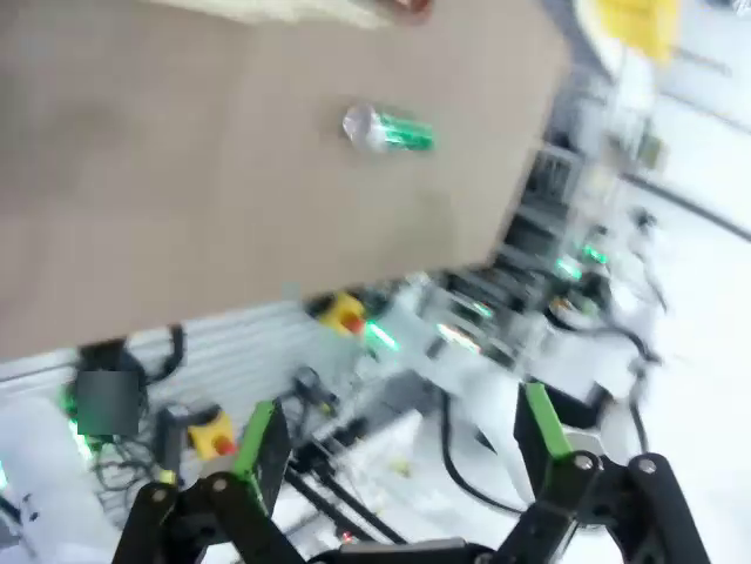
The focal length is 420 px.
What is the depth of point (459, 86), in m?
0.618
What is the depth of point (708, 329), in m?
3.062
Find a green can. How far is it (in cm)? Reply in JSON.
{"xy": [387, 131], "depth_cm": 48.0}
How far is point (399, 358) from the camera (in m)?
0.990
